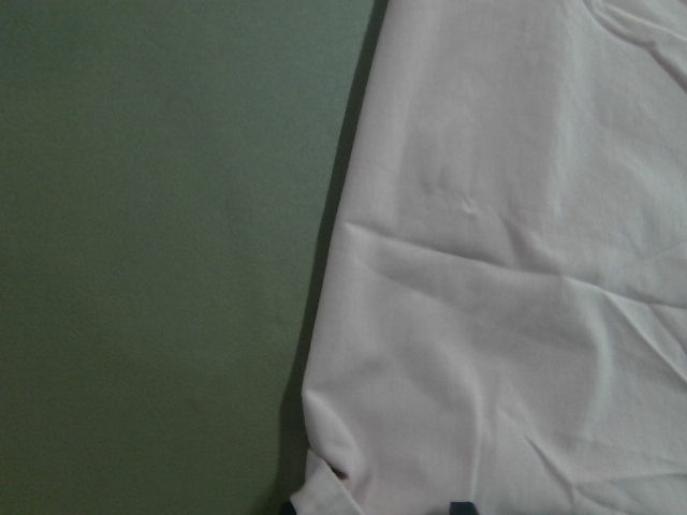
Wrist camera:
Judging by eye, point <84, 304> is 5.7 inches from the camera.
Point <45, 64> and point <166, 111> sit about 1.4 inches from each other.
Of point <166, 111> and point <632, 440>, nearest the camera position is point <166, 111>.
The range from the camera to point <45, 64> is 5.8 inches.
The range from the camera to point <474, 379> is 7.1 inches.
Judging by eye, point <188, 218> is 6.2 inches from the camera.
Point <601, 295> appears at a camera distance of 8.1 inches.
